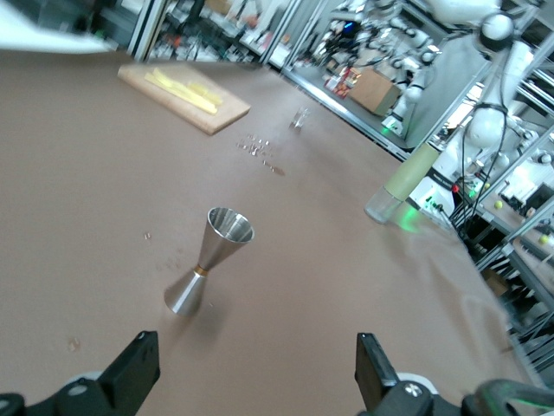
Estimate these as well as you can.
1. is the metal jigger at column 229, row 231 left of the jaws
Yep
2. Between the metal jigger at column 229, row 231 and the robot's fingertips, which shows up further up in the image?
The metal jigger at column 229, row 231
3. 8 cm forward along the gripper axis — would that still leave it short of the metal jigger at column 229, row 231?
Yep
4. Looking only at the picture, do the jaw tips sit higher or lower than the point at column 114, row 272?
Lower
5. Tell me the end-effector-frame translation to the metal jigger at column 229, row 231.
3.9 cm left / 2.7 cm up / 17.2 cm forward
